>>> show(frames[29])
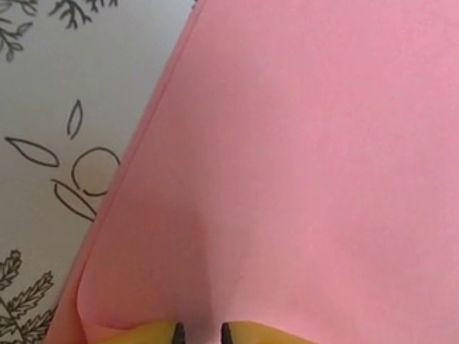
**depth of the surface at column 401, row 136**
4.2 inches

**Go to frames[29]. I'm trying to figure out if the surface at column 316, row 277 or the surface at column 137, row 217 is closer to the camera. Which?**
the surface at column 137, row 217

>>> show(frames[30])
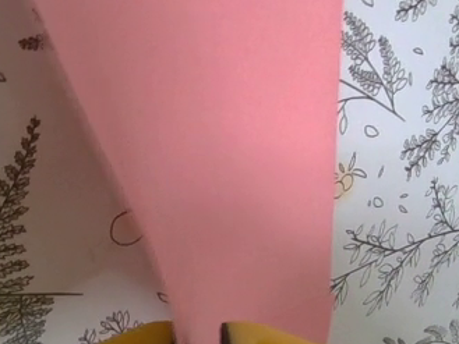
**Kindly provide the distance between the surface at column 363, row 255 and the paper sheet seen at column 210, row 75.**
3.3 inches

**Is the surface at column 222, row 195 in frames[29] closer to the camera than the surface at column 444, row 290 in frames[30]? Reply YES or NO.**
YES

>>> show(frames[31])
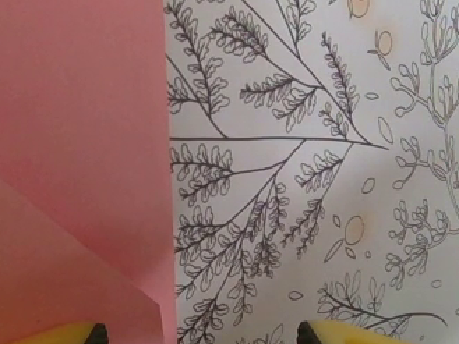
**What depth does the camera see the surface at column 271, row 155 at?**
5.3 inches

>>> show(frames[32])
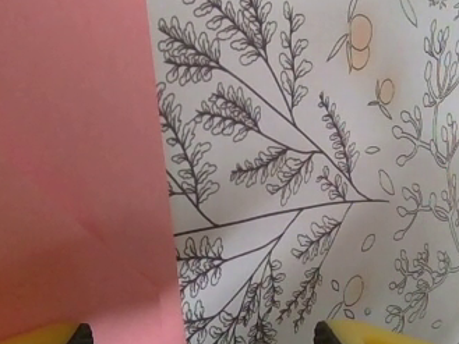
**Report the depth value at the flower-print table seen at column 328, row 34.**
5.0 inches

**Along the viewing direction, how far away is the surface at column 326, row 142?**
5.2 inches

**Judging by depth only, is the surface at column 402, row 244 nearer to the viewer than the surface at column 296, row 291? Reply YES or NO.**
NO

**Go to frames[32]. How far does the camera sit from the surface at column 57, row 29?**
3.1 inches

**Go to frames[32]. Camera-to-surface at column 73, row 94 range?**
3.2 inches

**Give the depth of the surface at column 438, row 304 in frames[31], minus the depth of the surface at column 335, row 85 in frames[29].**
4.4 inches

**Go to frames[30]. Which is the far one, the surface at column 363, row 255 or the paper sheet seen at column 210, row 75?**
the surface at column 363, row 255

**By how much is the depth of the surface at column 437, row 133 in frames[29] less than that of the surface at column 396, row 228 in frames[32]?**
2.1 inches

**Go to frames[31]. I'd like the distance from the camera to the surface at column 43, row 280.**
3.7 inches

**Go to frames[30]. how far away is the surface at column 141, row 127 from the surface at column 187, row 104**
0.4 inches

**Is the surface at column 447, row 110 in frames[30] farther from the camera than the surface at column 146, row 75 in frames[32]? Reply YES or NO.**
YES

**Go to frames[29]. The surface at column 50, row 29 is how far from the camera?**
2.6 inches

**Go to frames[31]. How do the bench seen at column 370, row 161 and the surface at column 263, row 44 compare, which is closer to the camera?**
the surface at column 263, row 44

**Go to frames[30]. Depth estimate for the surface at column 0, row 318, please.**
3.9 inches

